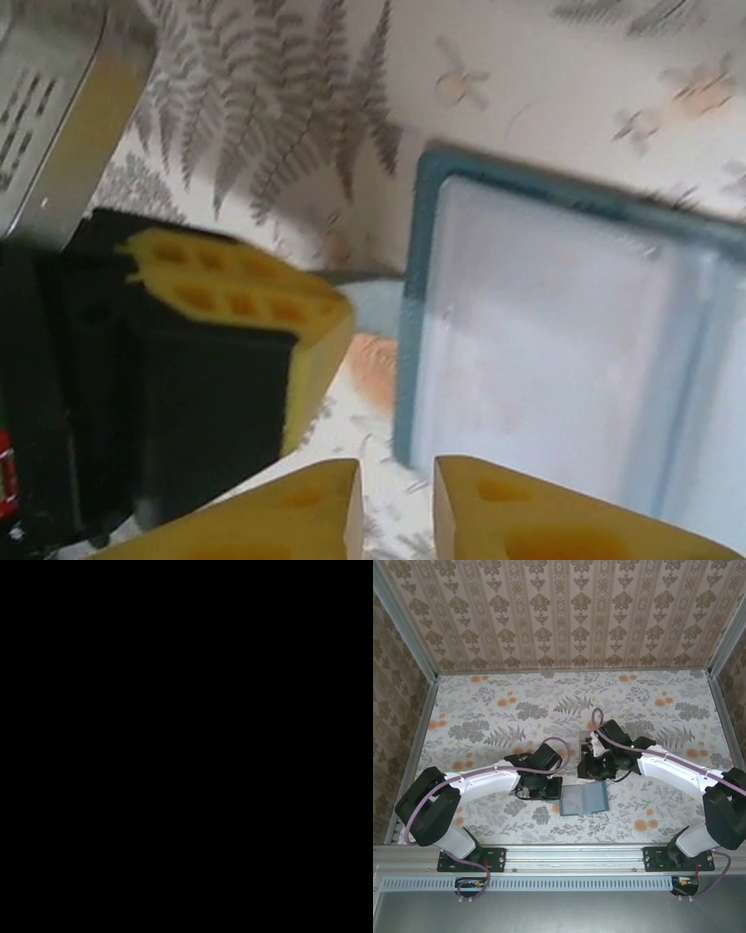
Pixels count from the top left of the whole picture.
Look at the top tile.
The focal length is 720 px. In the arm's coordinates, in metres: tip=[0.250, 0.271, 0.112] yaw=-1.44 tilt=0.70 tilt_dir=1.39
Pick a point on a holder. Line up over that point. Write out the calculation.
Holder: pixel (624, 363)
Where the gripper would land: (644, 295)
Error right in the image ≈ -0.003 m
Error up in the image ≈ -0.018 m
Image right, in the arm's axes = (cos(yaw), sin(yaw)) = (cos(-1.44), sin(-1.44)) = (0.130, -0.991)
Image up, in the arm's axes = (-sin(yaw), cos(yaw)) = (0.991, 0.130)
Move = error right * image right + error up * image up = -0.003 * (0.130, -0.991) + (-0.018) * (0.991, 0.130) = (-0.018, 0.001) m
Target = tip + move = (0.250, 0.271) + (-0.018, 0.001) = (0.232, 0.272) m
Length of the move = sqrt((-0.018)^2 + 0.001^2) = 0.018 m
Lined up before moving (within 0.02 m)? 0.018 < 0.02, so yes
